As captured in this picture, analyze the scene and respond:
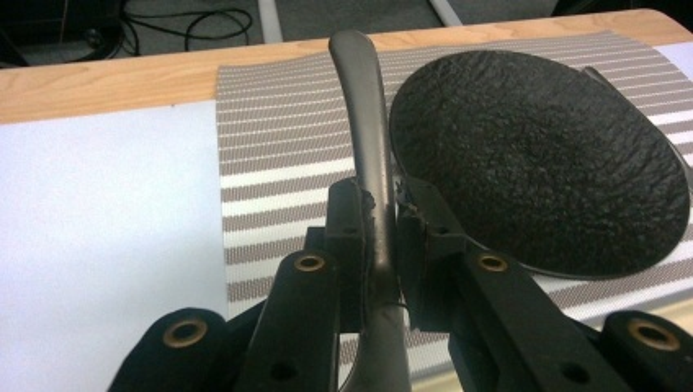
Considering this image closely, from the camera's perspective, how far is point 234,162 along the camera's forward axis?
0.254m

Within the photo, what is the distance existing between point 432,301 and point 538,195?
20.3 cm

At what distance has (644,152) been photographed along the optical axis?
0.856 feet

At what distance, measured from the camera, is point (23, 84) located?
1.015 ft

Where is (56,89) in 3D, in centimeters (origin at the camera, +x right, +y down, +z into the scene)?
(-25.4, -9.4, 30.8)

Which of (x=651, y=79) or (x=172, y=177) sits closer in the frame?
(x=172, y=177)

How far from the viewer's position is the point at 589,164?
26.3 cm

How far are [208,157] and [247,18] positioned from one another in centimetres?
142.6

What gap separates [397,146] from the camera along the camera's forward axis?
0.242m

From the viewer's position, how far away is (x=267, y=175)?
0.819 ft

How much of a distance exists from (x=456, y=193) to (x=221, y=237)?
0.154 m

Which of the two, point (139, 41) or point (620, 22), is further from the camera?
point (139, 41)

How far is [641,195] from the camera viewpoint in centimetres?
24.3

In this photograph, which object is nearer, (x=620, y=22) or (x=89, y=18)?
(x=620, y=22)

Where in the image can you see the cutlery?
(365, 105)

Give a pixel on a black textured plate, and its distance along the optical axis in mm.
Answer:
(540,154), 266 mm

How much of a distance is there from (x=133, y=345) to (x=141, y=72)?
0.835ft

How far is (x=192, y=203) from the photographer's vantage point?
0.764 ft

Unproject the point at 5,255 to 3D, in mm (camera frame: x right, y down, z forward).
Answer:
(-199, 34, 206)
